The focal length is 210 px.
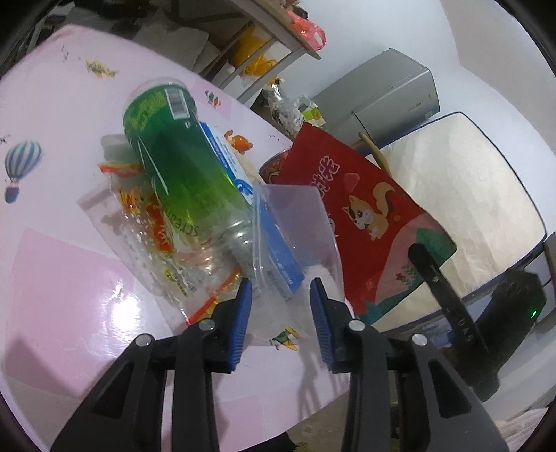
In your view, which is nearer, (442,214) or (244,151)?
(244,151)

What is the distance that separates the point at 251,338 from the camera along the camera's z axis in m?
0.176

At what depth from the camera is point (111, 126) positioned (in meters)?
0.150

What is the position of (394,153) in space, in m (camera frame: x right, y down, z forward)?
(1.037, -0.718, 1.613)

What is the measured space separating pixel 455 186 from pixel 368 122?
3.048 ft

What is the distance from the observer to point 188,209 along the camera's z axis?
0.126m

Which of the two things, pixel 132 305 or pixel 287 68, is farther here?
pixel 287 68

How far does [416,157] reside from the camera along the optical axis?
147.4cm

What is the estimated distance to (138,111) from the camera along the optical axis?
0.122m

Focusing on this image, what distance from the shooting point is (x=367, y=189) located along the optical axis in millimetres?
196

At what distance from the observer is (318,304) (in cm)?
9.9

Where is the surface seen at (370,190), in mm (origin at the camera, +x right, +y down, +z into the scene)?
(91, -42, 194)

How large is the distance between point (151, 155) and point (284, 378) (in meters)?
0.227

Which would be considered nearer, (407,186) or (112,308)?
(112,308)

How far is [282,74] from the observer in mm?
1665

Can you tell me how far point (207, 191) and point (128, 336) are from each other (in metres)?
0.110

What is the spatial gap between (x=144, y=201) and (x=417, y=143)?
207.2 cm
